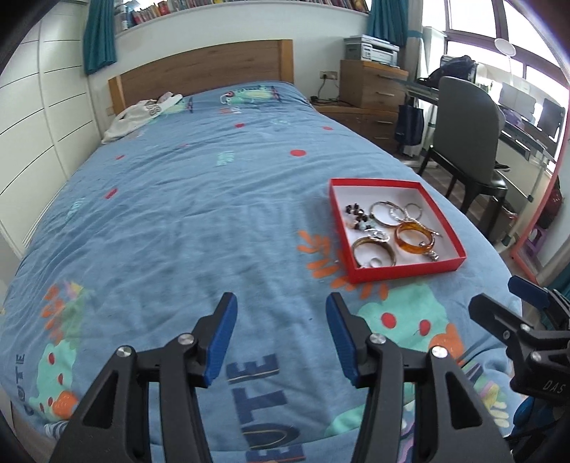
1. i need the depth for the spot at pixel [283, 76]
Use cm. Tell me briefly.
Somewhere near 143.7 centimeters.
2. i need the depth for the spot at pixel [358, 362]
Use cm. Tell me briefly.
Somewhere near 6.7 centimeters.
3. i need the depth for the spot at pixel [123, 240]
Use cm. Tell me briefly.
Somewhere near 34.7 centimeters.
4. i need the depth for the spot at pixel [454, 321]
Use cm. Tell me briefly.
Somewhere near 21.5 centimeters.
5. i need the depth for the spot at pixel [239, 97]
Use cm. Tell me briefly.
Somewhere near 115.7 centimeters.
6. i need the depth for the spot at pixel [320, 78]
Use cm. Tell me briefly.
Somewhere near 155.1 centimeters.
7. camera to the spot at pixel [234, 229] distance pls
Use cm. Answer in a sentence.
The spot at pixel [234, 229] sits about 35.2 centimeters away.
